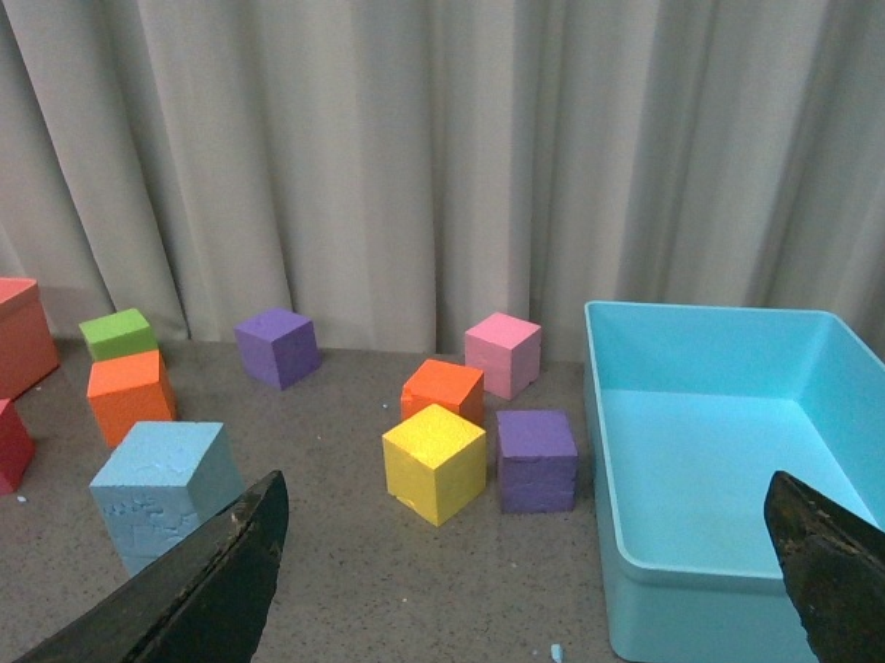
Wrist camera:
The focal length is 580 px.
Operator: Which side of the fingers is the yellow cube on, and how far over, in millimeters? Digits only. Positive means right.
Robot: -33
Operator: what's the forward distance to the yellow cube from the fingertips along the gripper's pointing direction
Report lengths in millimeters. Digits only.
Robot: 269
